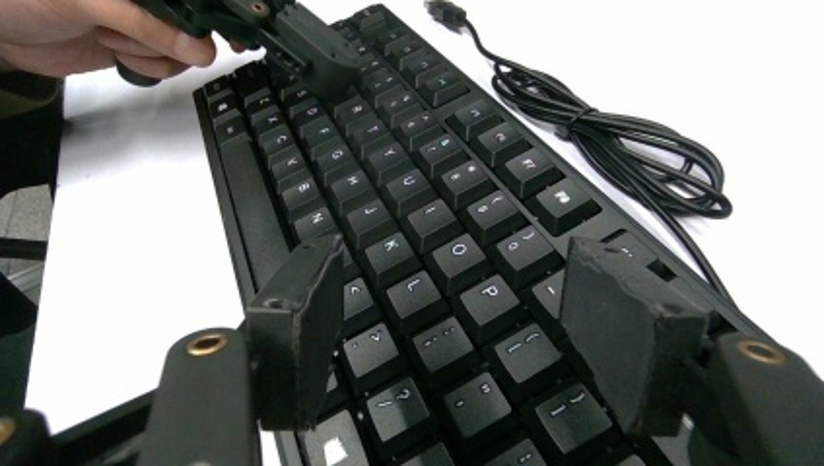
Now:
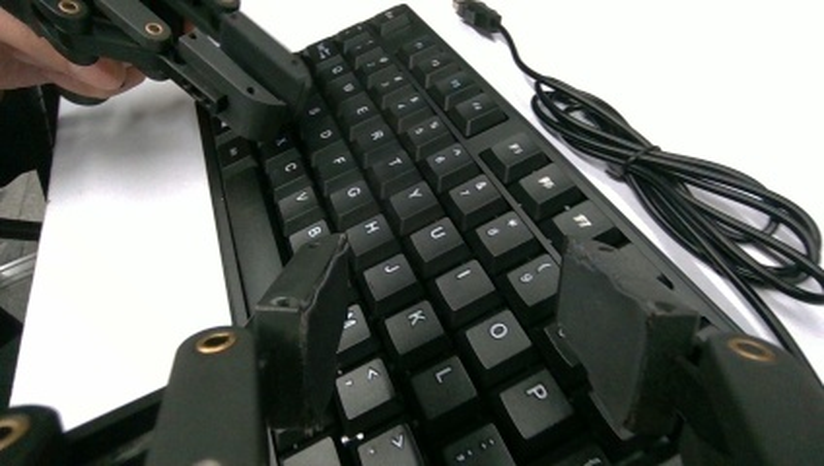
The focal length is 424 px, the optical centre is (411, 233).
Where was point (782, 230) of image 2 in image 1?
[694, 168]
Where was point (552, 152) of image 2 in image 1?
[507, 115]
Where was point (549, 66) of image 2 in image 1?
[508, 53]
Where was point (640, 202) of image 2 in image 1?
[584, 157]
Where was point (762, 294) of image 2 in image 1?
[680, 220]
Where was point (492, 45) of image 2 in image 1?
[460, 38]
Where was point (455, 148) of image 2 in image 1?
[425, 117]
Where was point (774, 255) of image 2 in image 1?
[689, 189]
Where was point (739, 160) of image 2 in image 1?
[666, 119]
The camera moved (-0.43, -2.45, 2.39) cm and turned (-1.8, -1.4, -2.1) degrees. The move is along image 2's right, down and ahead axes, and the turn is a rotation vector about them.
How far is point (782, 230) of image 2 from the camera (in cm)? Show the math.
Match in image 1: (694, 168)
Lens distortion: small
Without the rotation = (694, 168) rotated by (1.8, 1.4, 2.1) degrees = (713, 164)
Parallax in x = 713 - 782 = -69 px
Pixels from centre = 713 - 411 = 302 px
Depth = (focal length * move right - pixels from centre * move ahead) / parallax = (424 * (-0.43) - 302 * 2.39) / (-69) = (-182.32 - 721.78) / (-69) = -904.1 / (-69) = 13.1 cm
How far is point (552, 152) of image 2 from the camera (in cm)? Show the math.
Match in image 1: (507, 115)
Lens distortion: small
Without the rotation = (507, 115) rotated by (1.8, 1.4, 2.1) degrees = (523, 104)
Parallax in y = 104 - 152 = -48 px
Pixels from centre = 104 - 233 = -129 px
Depth = (focal length * move down - pixels from centre * move ahead) / parallax = (424 * (-2.45) - (-129) * 2.39) / (-48) = (-1038.8 - (-308.31)) / (-48) = -730.49 / (-48) = 15.2 cm
